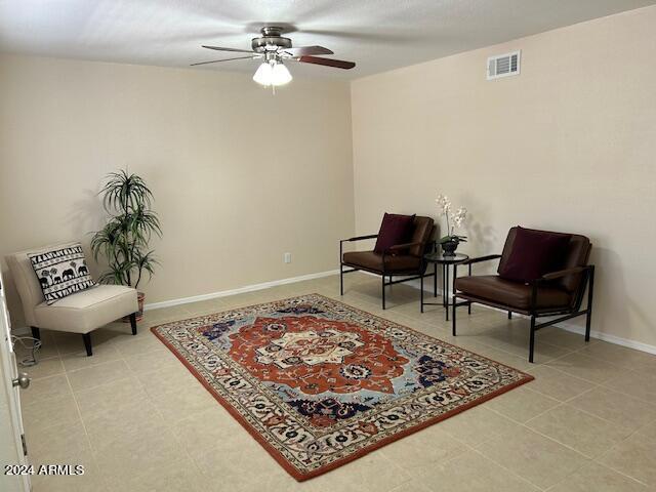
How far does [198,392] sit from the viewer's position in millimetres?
3240

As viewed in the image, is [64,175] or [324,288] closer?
[64,175]

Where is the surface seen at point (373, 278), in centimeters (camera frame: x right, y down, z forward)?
(59, 42, 614)

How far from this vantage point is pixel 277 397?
3.12 metres

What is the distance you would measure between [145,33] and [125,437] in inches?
113

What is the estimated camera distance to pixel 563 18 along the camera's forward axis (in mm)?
3631

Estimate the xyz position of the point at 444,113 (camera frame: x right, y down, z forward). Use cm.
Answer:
(123, -140, 504)

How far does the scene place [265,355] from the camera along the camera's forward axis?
3779 millimetres

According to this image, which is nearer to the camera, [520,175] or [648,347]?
[648,347]

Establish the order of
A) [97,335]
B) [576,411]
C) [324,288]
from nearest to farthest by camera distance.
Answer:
[576,411], [97,335], [324,288]

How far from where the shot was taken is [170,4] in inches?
118

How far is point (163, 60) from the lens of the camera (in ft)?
15.3

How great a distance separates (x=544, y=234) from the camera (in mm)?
3996

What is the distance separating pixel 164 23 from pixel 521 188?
3.28m

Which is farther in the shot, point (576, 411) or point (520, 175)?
point (520, 175)

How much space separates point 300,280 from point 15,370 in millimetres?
4363

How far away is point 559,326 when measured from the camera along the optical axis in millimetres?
4199

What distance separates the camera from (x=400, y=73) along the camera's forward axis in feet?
18.0

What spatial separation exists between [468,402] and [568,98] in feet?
8.64

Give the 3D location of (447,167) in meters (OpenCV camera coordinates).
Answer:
(1.27, -0.84, 5.09)

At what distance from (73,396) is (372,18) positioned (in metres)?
3.36

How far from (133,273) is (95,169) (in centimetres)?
111

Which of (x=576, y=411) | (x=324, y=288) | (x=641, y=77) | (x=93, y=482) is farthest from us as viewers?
(x=324, y=288)
